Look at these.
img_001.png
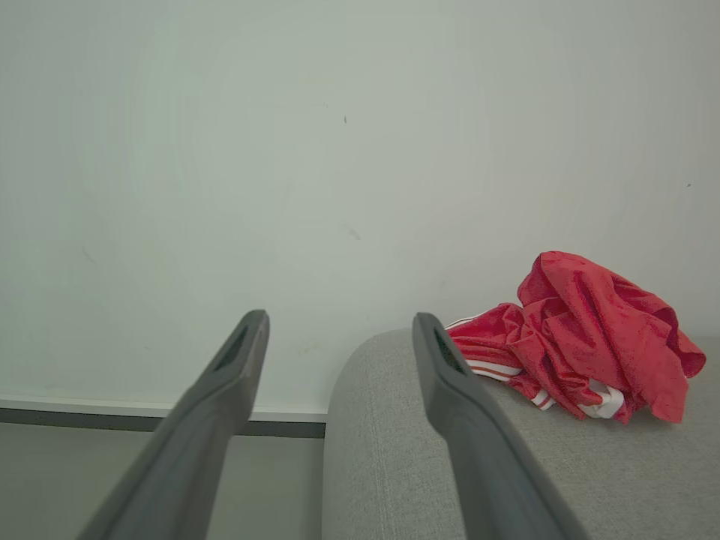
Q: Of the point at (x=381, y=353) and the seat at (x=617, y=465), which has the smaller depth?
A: The seat at (x=617, y=465)
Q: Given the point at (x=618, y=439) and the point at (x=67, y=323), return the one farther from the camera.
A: The point at (x=67, y=323)
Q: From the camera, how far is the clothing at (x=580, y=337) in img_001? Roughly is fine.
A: 302 millimetres
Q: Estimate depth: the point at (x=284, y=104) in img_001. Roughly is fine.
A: 523 millimetres
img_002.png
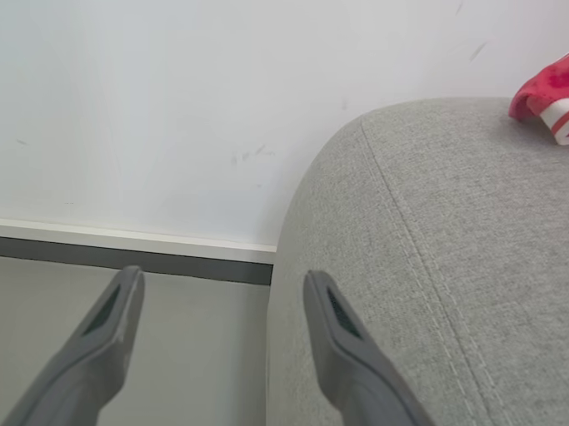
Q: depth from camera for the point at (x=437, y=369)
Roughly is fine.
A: 132 millimetres
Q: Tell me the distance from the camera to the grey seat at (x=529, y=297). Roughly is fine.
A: 142 millimetres
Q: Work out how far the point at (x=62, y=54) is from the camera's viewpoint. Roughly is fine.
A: 433 millimetres
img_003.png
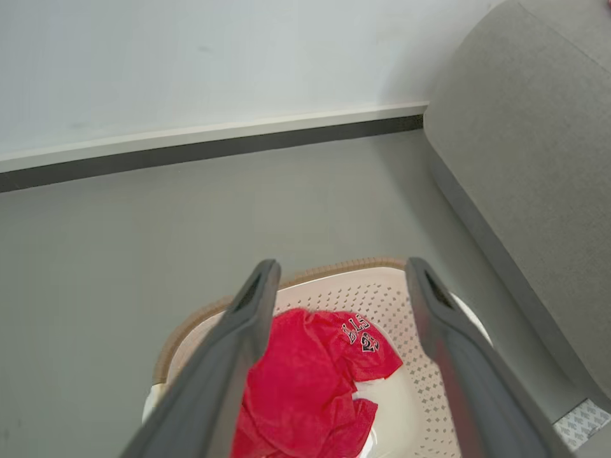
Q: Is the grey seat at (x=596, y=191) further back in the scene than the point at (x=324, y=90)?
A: No
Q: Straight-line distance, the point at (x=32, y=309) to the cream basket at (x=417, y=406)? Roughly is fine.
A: 542 millimetres
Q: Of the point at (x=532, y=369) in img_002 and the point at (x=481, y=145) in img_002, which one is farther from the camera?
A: The point at (x=481, y=145) in img_002
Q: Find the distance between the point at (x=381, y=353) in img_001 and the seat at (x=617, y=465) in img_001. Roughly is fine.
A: 252 millimetres
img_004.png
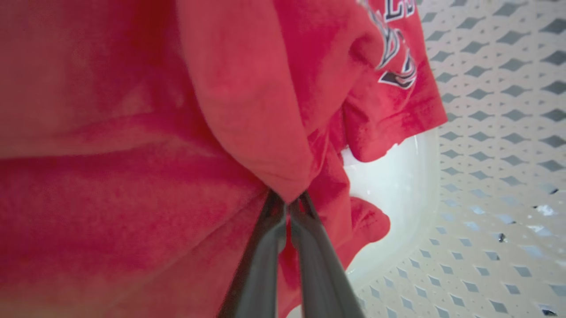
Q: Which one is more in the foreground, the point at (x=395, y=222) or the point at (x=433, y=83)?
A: The point at (x=433, y=83)
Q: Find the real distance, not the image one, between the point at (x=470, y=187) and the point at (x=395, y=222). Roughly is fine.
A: 52 millimetres
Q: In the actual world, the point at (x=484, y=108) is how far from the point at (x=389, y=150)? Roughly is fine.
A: 51 millimetres
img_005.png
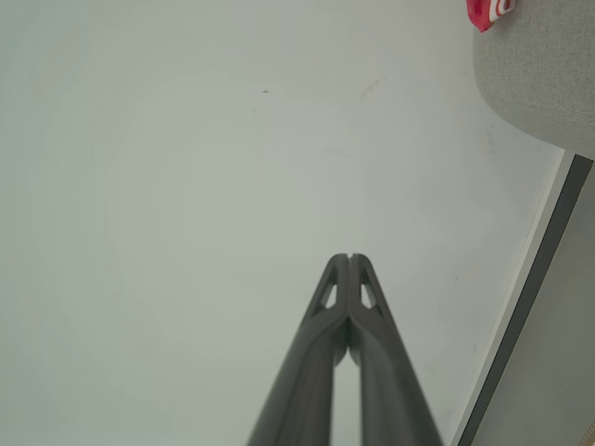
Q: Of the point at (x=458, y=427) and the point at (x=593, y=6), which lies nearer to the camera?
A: The point at (x=593, y=6)
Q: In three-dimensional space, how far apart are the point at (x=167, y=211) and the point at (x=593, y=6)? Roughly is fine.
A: 646 millimetres
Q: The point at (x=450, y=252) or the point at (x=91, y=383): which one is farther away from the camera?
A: The point at (x=91, y=383)
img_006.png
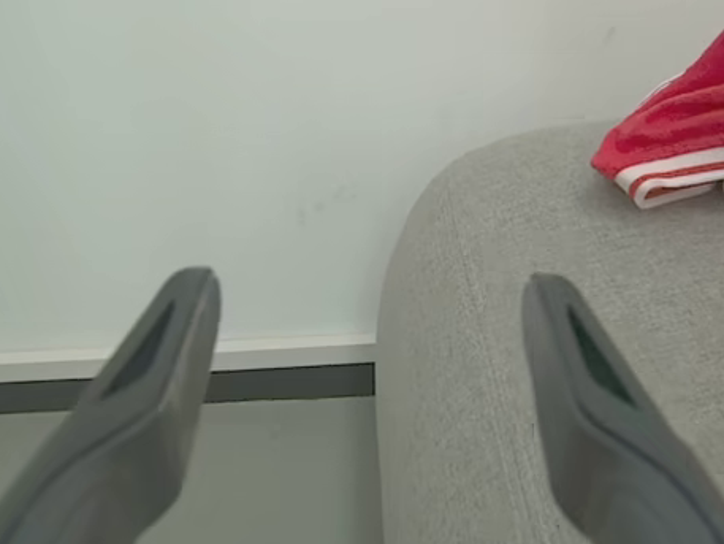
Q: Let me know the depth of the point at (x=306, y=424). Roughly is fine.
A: 734 millimetres
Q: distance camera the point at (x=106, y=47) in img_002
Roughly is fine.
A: 434 millimetres
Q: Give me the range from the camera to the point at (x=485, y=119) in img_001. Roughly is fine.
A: 545 millimetres
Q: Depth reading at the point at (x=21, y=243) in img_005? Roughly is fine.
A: 708 millimetres
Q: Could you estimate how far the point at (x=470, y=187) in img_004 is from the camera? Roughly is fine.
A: 128 millimetres
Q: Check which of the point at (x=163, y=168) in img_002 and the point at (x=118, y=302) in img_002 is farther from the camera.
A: The point at (x=163, y=168) in img_002
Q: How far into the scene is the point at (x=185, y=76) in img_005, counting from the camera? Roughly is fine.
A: 559 millimetres
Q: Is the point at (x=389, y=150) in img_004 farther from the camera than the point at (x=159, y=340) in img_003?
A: No
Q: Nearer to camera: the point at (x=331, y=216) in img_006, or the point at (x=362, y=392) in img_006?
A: The point at (x=331, y=216) in img_006
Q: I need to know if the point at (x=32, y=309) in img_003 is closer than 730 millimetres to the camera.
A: Yes
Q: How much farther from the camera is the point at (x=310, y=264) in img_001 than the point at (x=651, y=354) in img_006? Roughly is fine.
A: 327 millimetres
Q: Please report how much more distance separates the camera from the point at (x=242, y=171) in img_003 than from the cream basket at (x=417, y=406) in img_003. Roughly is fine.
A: 228 millimetres
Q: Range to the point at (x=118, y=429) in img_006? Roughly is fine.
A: 81 millimetres
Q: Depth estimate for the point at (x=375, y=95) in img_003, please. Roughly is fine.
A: 619 millimetres
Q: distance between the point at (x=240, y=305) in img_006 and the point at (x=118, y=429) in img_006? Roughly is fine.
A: 621 millimetres
